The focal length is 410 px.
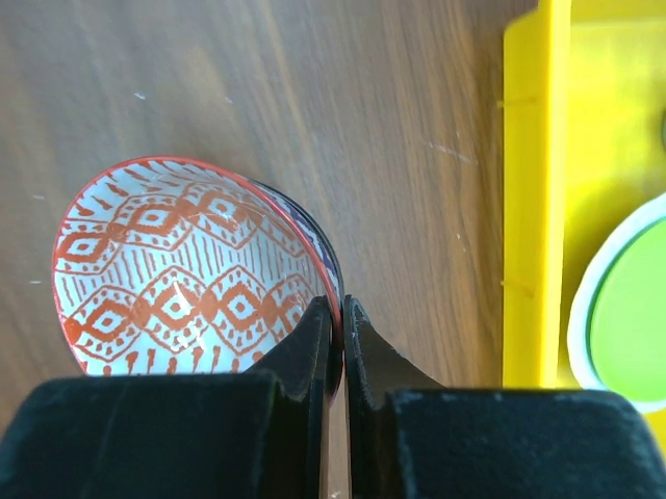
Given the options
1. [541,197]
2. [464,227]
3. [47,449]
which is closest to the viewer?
[47,449]

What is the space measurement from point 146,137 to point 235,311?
11.6cm

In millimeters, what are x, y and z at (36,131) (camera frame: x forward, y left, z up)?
(214, 161, 66)

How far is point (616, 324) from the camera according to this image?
30.4 cm

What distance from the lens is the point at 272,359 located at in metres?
0.09

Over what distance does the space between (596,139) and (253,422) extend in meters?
0.34

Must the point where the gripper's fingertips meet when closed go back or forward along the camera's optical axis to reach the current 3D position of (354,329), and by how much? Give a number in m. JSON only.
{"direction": "back", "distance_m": 0.043}

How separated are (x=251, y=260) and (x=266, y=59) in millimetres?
126

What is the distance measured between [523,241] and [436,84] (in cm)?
11.7

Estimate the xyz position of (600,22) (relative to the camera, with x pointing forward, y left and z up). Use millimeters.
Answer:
(276, -177, 159)

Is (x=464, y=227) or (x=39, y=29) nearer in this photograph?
(x=39, y=29)

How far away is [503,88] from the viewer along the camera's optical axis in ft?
0.90

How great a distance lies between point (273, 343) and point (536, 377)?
18.6cm

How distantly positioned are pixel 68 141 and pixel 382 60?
0.18 meters

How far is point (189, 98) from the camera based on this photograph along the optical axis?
0.750 ft

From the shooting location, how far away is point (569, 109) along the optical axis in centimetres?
28.8

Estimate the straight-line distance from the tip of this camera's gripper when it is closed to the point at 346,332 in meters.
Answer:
0.04

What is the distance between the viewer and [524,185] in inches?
10.10

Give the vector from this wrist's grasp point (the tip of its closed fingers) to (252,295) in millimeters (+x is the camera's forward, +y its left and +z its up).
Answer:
(39, 40, 0)

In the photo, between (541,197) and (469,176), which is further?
(469,176)

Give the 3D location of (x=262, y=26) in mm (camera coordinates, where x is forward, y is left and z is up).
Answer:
(229, 44, 129)

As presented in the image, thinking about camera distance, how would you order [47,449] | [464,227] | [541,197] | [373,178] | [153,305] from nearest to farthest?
[47,449]
[153,305]
[541,197]
[373,178]
[464,227]

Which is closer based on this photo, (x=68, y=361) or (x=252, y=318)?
(x=252, y=318)

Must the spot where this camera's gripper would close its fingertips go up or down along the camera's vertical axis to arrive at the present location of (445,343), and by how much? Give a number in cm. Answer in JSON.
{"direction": "down", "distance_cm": 5.0}

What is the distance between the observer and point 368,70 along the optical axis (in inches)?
9.82

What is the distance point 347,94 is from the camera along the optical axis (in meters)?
0.25

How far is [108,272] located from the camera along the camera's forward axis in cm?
16.9
